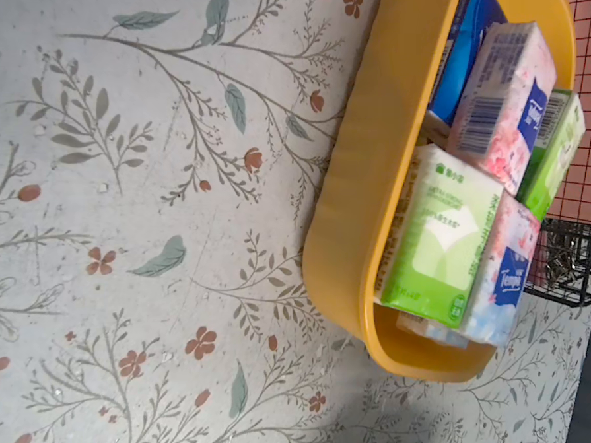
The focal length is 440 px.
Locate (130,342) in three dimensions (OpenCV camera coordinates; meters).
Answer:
(-0.077, 0.053, 0.206)

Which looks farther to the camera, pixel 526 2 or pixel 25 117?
pixel 526 2

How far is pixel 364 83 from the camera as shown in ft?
0.83

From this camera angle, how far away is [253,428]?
26.2 centimetres

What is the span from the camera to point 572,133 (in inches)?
10.92

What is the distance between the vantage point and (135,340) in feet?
0.68

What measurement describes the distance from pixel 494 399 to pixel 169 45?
0.46m

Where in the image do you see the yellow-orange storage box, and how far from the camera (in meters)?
[352, 206], 0.227 meters

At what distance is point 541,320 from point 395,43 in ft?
1.38

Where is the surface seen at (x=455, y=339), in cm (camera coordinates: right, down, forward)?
(9.8, 6.8, 27.4)

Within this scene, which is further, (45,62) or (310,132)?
(310,132)

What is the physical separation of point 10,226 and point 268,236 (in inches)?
4.84

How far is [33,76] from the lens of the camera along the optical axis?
16.5 cm

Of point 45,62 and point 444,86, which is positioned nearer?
point 45,62

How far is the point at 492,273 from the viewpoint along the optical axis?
22.6 cm

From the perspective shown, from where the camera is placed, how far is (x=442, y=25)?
0.21 m

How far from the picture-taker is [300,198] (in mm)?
258

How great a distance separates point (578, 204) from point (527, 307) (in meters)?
0.15
